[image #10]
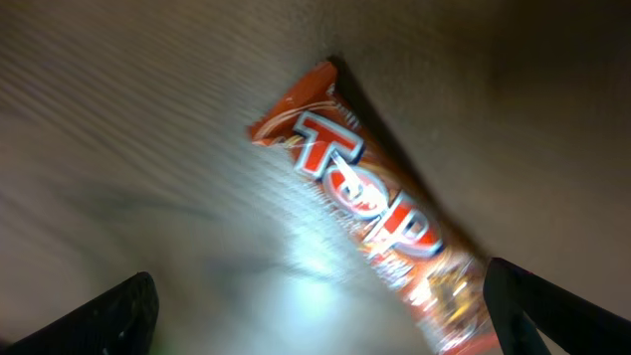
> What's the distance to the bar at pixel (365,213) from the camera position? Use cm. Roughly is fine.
Approximately 16 cm
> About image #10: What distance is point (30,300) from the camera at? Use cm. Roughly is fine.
Approximately 25 cm
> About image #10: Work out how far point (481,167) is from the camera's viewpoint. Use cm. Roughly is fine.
Approximately 16 cm
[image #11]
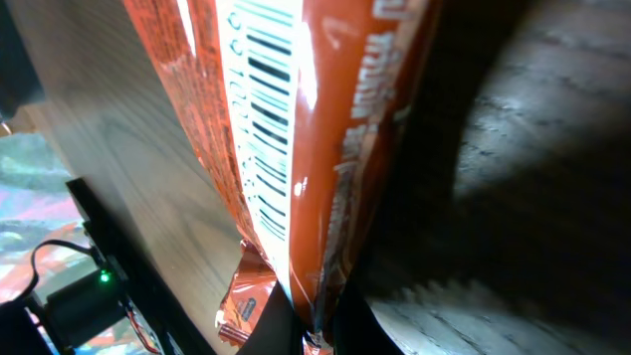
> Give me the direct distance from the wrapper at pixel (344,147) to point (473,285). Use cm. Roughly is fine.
Approximately 4 cm
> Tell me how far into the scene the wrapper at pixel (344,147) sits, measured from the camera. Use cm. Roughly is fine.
Approximately 5 cm
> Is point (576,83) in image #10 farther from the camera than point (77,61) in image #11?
No
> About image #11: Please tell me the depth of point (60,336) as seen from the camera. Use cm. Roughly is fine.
Approximately 32 cm
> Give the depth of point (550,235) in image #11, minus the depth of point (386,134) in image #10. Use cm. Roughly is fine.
-11 cm
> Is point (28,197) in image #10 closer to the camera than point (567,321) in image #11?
No
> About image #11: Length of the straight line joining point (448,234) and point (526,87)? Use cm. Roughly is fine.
Approximately 3 cm
